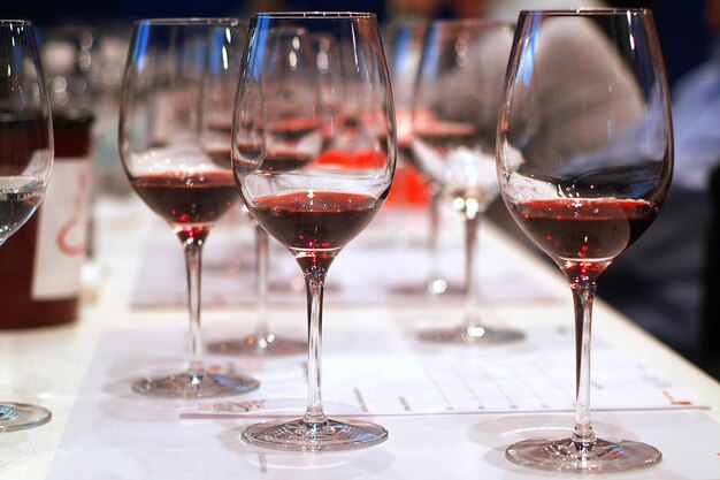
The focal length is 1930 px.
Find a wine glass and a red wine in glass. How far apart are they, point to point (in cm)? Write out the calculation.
Wine glass: at (583, 175), depth ≈ 94.4 cm
Red wine in glass: at (584, 226), depth ≈ 94.3 cm
Offset across the image ≈ 2.5 cm
Depth offset = 94.4 − 94.3 = 0.1 cm
Distance = √(offset across the image² + depth offset²) = √(2.5² + 0.1²) = 2.5 cm
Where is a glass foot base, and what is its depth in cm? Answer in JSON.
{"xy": [582, 456], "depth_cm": 94.3}
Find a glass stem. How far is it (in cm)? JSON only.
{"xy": [582, 348], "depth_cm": 94.5}
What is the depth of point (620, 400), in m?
1.072
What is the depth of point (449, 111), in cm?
130.4
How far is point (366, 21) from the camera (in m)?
0.969
